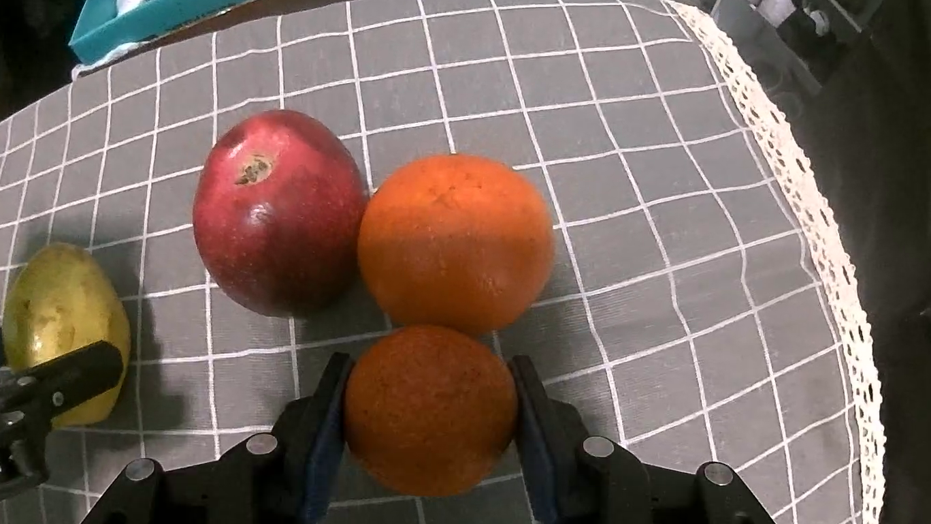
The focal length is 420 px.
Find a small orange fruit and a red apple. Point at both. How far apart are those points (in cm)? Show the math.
Small orange fruit: pixel (431, 403), depth ≈ 8.7 cm
Red apple: pixel (279, 197), depth ≈ 12.6 cm
Difference across the image ≈ 7.0 cm
Depth difference = 12.6 - 8.7 = 3.9 cm
Total distance = √(difference across the image² + depth difference²) = √(7.0² + 3.9²) = 8.0 cm
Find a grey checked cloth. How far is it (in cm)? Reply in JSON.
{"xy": [684, 324], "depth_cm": 15.4}
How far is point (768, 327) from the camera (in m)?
0.145
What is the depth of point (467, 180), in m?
0.128
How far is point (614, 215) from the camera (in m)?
0.177
